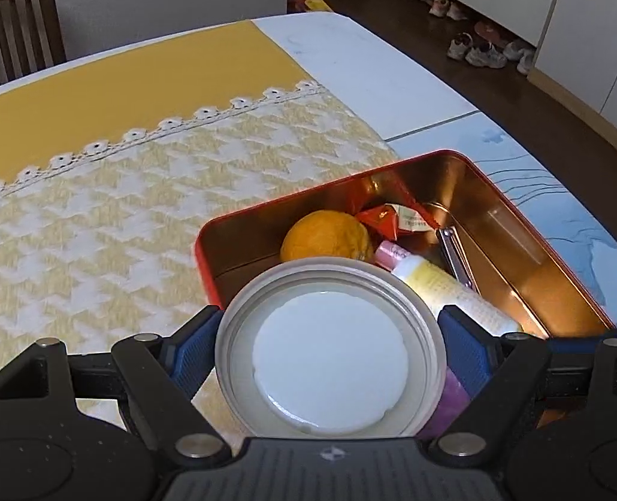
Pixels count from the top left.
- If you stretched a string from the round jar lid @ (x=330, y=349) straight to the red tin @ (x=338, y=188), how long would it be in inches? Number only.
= 5.7
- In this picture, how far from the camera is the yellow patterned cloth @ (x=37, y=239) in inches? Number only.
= 11.8
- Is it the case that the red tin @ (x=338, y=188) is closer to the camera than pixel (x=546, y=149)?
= yes
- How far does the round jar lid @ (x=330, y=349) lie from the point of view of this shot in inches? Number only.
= 5.5
